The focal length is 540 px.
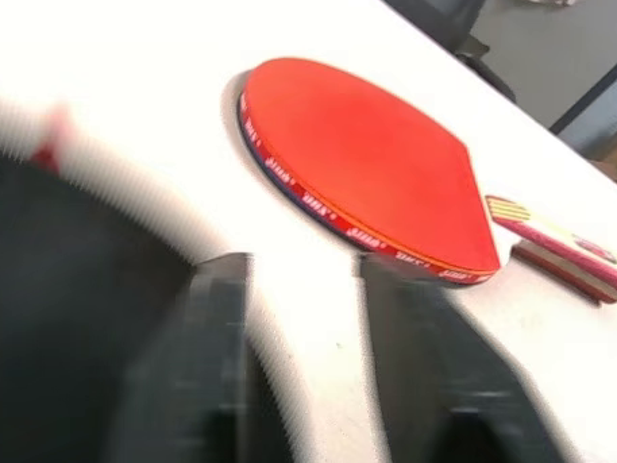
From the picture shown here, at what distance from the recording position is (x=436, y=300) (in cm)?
8.4

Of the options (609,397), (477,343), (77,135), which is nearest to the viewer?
(477,343)

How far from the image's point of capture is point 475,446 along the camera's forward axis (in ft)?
0.228

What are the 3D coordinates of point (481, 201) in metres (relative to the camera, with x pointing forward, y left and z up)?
(0.360, -0.113, 0.020)

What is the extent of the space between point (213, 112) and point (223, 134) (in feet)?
0.059

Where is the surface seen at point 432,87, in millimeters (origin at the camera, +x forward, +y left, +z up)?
(539, -122, 144)

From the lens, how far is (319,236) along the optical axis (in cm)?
26.9

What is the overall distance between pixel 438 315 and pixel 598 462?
231 mm

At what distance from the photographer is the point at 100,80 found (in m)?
0.259

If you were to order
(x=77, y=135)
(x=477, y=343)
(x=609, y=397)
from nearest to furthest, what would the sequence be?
(x=477, y=343), (x=77, y=135), (x=609, y=397)

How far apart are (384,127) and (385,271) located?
286 millimetres

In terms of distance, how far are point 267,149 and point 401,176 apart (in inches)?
3.74

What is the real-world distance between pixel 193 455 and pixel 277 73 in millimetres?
305

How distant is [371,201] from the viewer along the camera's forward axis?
0.285 m

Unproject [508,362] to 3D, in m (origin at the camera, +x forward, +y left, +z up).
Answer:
(0.075, -0.027, -0.018)

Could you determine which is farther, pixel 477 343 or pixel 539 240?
pixel 539 240

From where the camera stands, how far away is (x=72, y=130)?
0.223 metres

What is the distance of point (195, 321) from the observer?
0.074 meters

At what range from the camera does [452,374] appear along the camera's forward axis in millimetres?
71

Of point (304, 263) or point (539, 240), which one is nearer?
point (304, 263)

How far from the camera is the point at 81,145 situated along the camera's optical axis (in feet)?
0.720

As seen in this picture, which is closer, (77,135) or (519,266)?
(77,135)

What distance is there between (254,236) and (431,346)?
0.173 m
